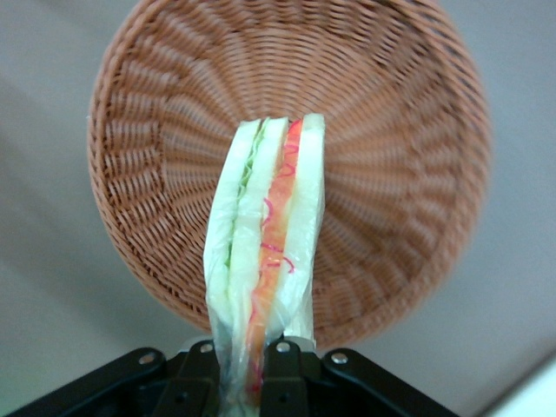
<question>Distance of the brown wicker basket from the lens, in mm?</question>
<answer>251</answer>
